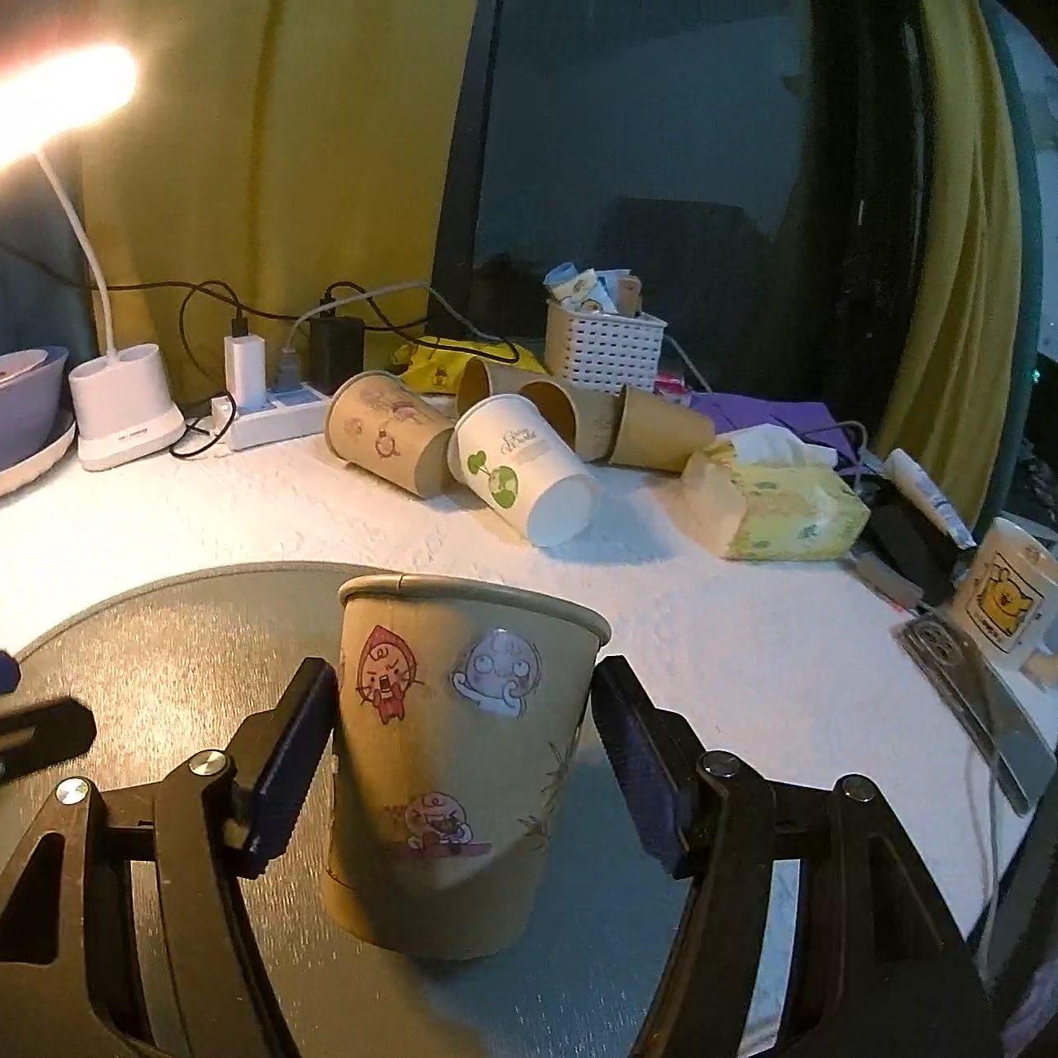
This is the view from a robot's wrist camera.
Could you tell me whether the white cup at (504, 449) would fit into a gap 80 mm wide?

Yes.

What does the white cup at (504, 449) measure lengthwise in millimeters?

99

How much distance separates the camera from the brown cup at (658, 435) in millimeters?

363

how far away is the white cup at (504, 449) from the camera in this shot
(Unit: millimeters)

285

